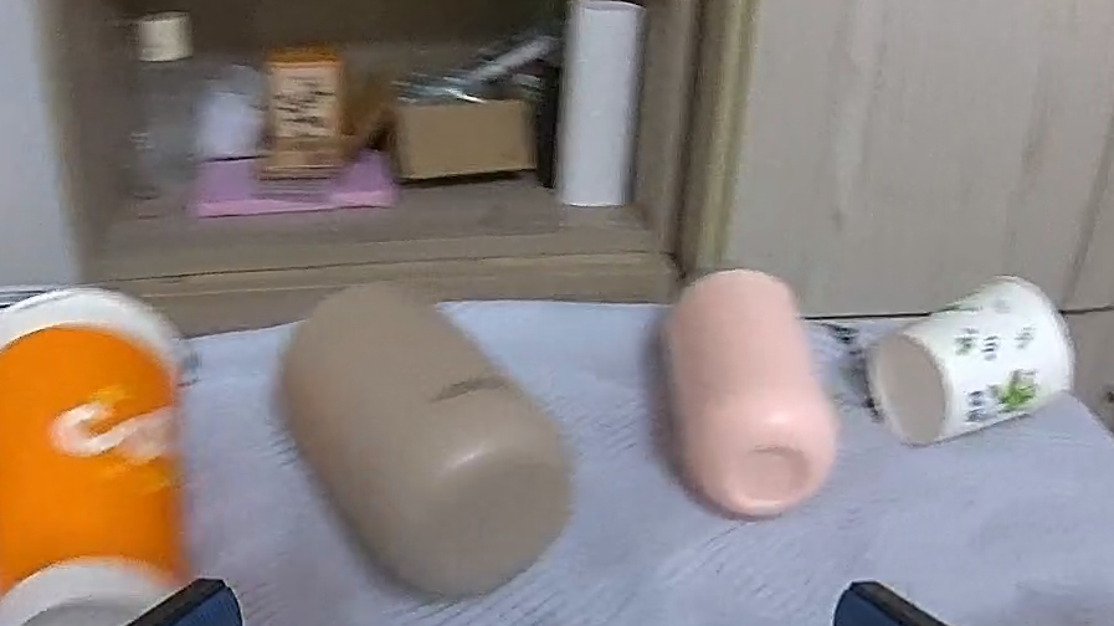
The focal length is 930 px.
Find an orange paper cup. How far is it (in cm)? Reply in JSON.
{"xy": [71, 371], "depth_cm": 28.9}
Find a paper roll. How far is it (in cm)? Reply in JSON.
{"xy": [602, 40], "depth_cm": 72.2}
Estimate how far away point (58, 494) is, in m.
0.25
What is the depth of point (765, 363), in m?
0.35
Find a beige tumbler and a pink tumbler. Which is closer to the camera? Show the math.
Beige tumbler: at (437, 461), depth ≈ 27.4 cm
Pink tumbler: at (754, 416), depth ≈ 32.9 cm
Compare the depths: 27.4 < 32.9
Closer to the camera: beige tumbler
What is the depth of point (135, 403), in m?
0.30
